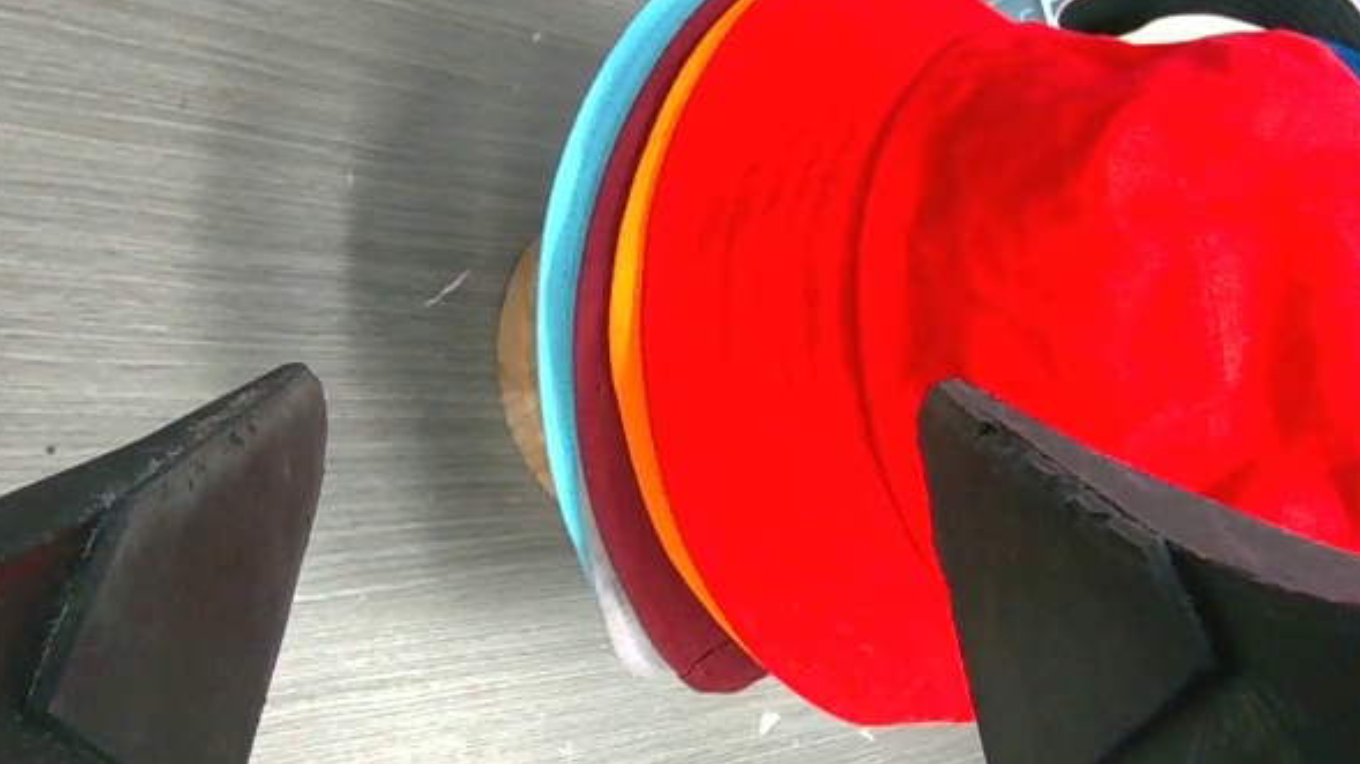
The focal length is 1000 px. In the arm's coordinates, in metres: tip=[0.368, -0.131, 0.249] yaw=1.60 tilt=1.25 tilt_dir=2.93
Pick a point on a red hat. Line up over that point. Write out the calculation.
Red hat: pixel (1084, 222)
Going straight down, the gripper lands at: (221, 498)
Gap right in the picture ≈ 0.112 m
Gap up in the picture ≈ 0.048 m
Picture right, in the arm's axes = (cos(yaw), sin(yaw)) = (cos(1.60), sin(1.60)) = (-0.029, 1.000)
Picture up, in the arm's axes = (-sin(yaw), cos(yaw)) = (-1.000, -0.029)
Move = gap right × picture right + gap up × picture up = 0.112 × (-0.029, 1.000) + 0.048 × (-1.000, -0.029) = (-0.051, 0.111) m
Goal = tip + move = (0.368, -0.131) + (-0.051, 0.111) = (0.317, -0.020) m
Length of the move = √((-0.051)² + 0.111²) = 0.122 m
Lined up already (within 0.02 m)? 0.122 ≥ 0.02, so no
